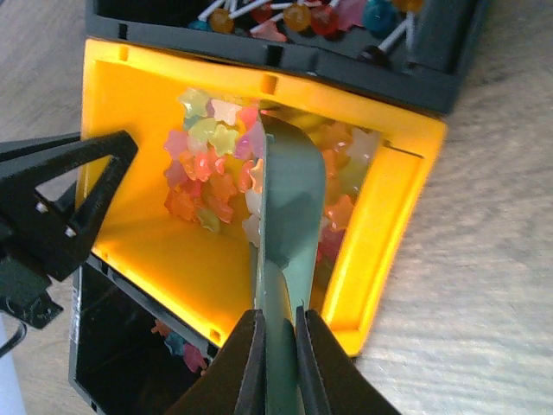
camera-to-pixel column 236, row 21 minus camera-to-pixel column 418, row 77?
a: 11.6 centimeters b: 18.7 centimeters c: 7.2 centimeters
c
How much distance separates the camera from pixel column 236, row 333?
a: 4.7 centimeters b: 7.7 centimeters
b
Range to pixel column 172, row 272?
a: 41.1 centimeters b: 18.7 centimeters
b
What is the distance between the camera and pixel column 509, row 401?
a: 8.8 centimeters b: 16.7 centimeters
b
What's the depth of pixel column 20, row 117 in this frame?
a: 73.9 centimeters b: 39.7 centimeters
b
